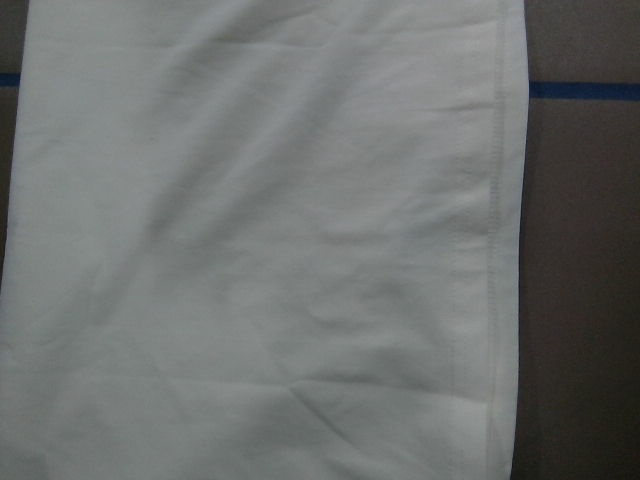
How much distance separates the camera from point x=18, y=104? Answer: Around 0.325 m.
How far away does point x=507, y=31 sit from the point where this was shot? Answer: Around 0.273 m.
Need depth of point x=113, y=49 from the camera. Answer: Around 0.315 m.
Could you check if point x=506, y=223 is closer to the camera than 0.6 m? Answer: Yes.
